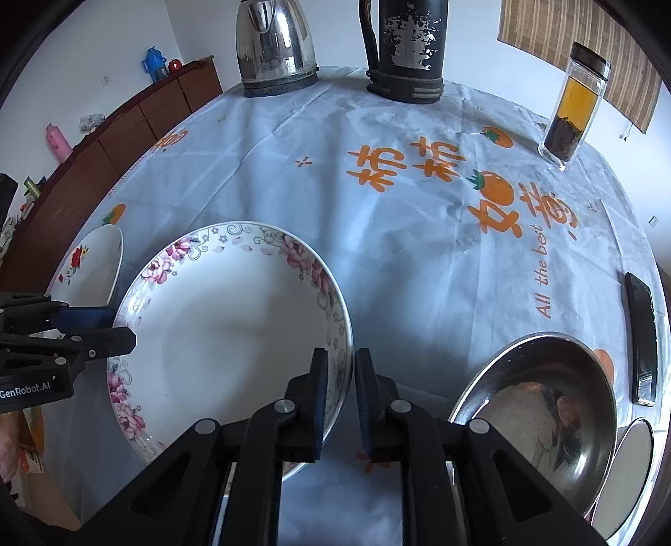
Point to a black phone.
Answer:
[641,336]

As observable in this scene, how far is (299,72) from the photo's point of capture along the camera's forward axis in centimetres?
35.5

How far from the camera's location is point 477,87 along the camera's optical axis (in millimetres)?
400

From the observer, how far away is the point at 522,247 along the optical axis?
18.7 centimetres

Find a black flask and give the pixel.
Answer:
(409, 50)

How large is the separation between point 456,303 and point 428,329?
0.03 m

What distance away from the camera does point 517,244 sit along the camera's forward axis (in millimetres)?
189

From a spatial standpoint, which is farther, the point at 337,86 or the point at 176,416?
the point at 337,86

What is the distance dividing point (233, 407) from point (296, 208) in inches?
6.57

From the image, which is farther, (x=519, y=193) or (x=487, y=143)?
(x=487, y=143)

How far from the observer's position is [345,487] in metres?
0.12

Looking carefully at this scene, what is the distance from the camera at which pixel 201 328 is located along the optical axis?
16.2 cm

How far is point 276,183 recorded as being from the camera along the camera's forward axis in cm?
23.7

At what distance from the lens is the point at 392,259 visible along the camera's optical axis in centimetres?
18.7

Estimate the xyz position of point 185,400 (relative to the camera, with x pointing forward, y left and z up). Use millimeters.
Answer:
(141, 105, -76)

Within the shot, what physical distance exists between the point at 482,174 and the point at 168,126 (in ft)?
7.15

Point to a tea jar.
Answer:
(577,109)

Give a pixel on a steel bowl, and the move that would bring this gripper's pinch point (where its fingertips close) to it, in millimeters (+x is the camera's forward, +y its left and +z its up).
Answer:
[541,403], offset (-19, -124, -34)

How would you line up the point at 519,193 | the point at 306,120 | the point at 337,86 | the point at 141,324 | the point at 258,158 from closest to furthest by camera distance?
1. the point at 141,324
2. the point at 519,193
3. the point at 258,158
4. the point at 306,120
5. the point at 337,86

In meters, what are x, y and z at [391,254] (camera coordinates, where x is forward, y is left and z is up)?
(0.190, -0.040, 0.026)

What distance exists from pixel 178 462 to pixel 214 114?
525 mm

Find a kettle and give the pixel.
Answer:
(275,45)
